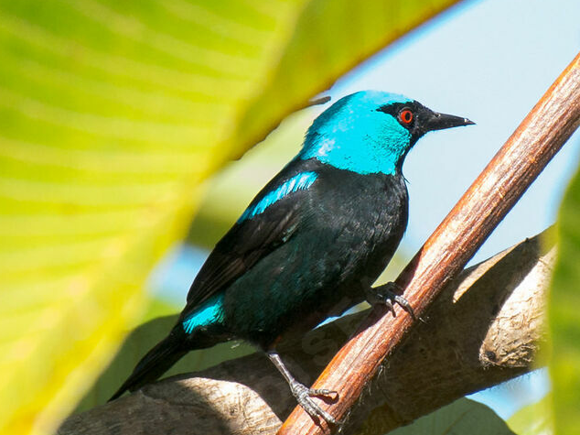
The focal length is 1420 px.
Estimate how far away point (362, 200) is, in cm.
45.0
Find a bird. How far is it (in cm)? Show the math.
Location: (309, 239)
Edges: (109, 400), (421, 104)
Apparent span = √((421 − 109)² + (400 − 104)²) = 430 px
True span ≈ 13.7 cm
Depth = focal length × true span ÷ apparent span = 1420 × 13.7 ÷ 430 = 45.2 cm
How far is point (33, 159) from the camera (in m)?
0.223
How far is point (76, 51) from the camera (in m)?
0.227
